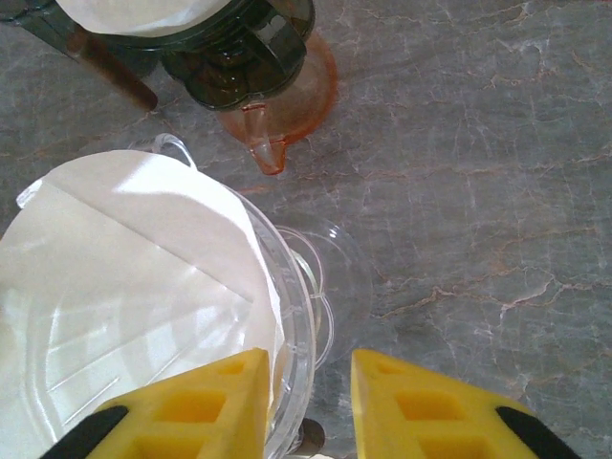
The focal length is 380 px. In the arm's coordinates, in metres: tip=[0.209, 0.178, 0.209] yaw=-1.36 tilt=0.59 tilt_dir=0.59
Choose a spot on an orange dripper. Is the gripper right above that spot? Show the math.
Orange dripper: pixel (296, 96)
Going straight down, the gripper lands at: (374, 296)
Error right in the picture: about -0.058 m
Error up in the picture: about 0.159 m
Picture right, in the arm's axes = (cos(yaw), sin(yaw)) = (cos(-1.36), sin(-1.36)) = (0.209, -0.978)
Picture up, in the arm's axes = (-sin(yaw), cos(yaw)) = (0.978, 0.209)
Move = error right * picture right + error up * picture up = -0.058 * (0.209, -0.978) + 0.159 * (0.978, 0.209) = (0.143, 0.090) m
Goal = tip + move = (0.209, 0.178) + (0.143, 0.090) = (0.352, 0.268) m
Length of the move = sqrt(0.143^2 + 0.090^2) = 0.169 m
Lined up (within 0.02 m)? 0.169 >= 0.02, so no
